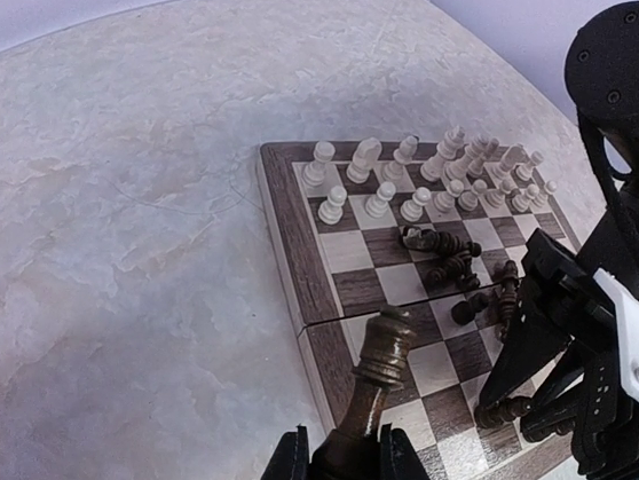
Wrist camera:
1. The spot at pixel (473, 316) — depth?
25.1 centimeters
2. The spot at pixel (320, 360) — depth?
22.0 centimeters
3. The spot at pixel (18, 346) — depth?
19.5 centimeters
